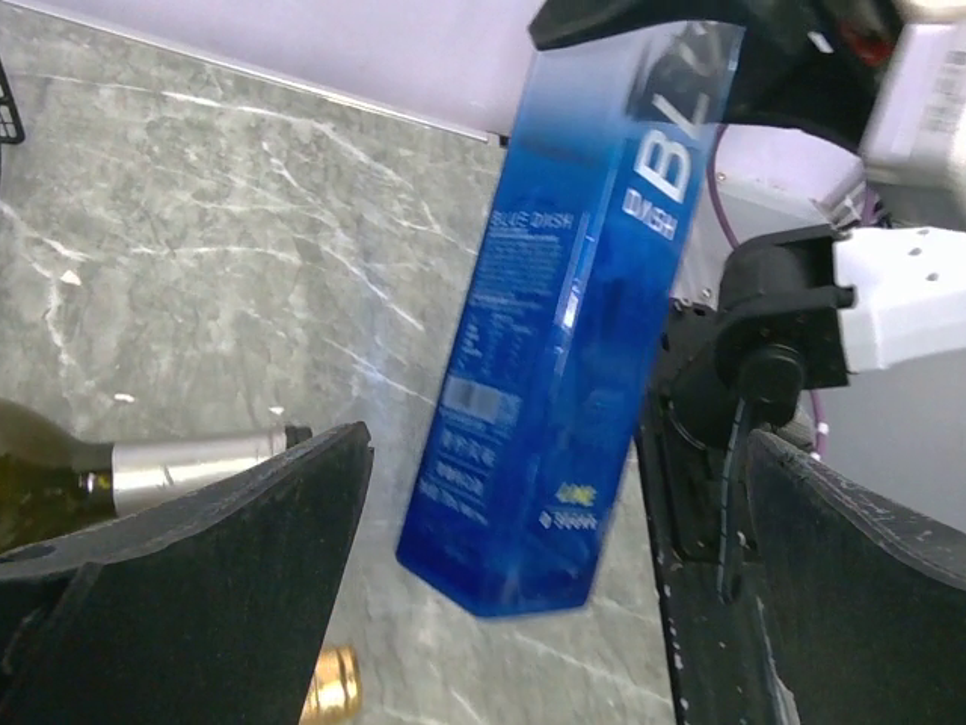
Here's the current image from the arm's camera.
Could the fingertips reach the blue bottle by traveling at most 0.12 m in a straight line? Answer in JSON.
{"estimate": true}

Which lateral direction should the gold cap at (328, 698) be displaced in so that it is horizontally centred in the frame, the camera remaining stationary? Answer in JSON.
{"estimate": "right"}

In the frame, which way do you look from the gold cap at (328, 698) to find the blue bottle: down or up? Answer in JSON.
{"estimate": "up"}

